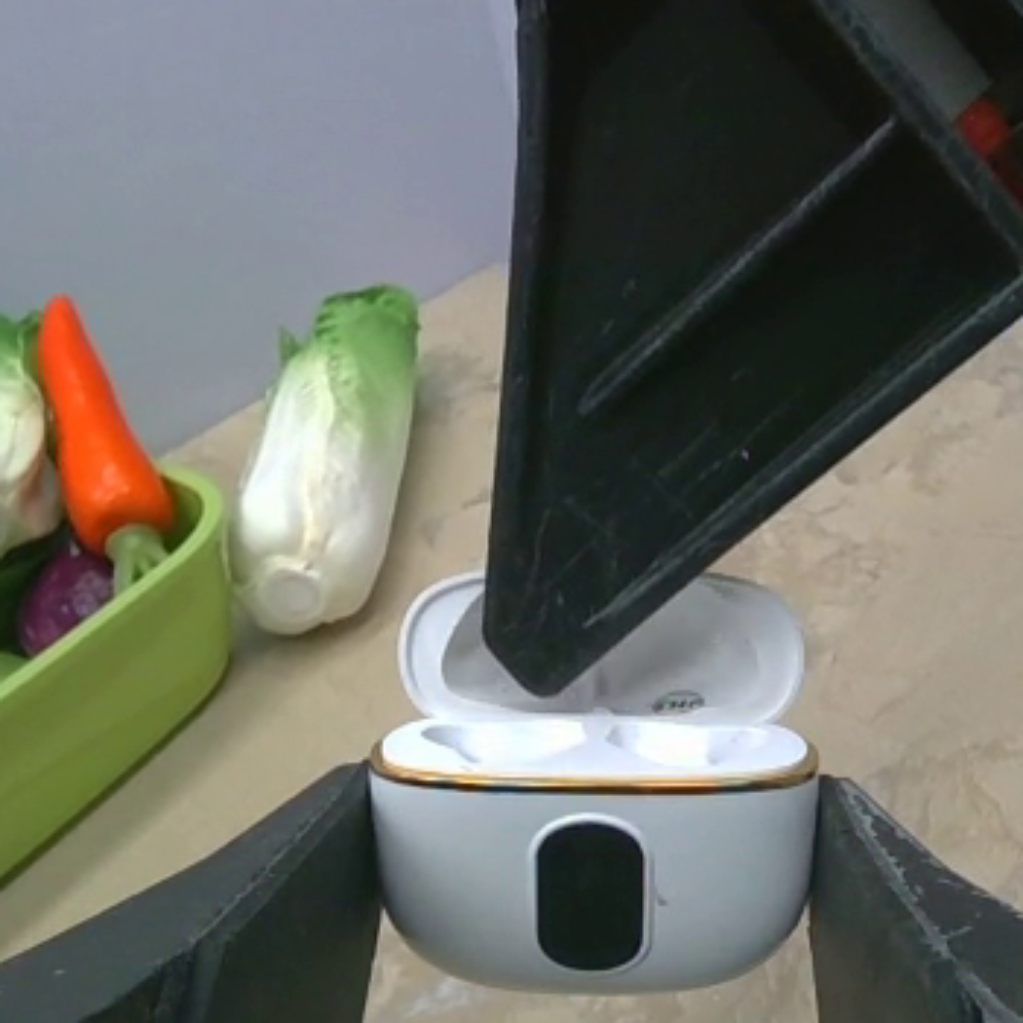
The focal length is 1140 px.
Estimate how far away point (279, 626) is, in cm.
51.6
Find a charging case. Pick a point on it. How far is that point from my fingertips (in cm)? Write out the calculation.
Where the fingertips would meet: at (595, 811), depth ≈ 14.8 cm
Charging case: at (597, 892), depth ≈ 12.7 cm
Forward = object depth − fingertip depth = 12.7 − 14.8 = -2.1 cm
Right of the fingertips ≈ 0.1 cm
Down from the fingertips ≈ 0.6 cm
Distance = √(forward² + right² + down²) = √((-2.1)² + 0.1² + 0.6²) = 2.2 cm
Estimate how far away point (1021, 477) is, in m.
0.547
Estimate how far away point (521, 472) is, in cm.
14.3
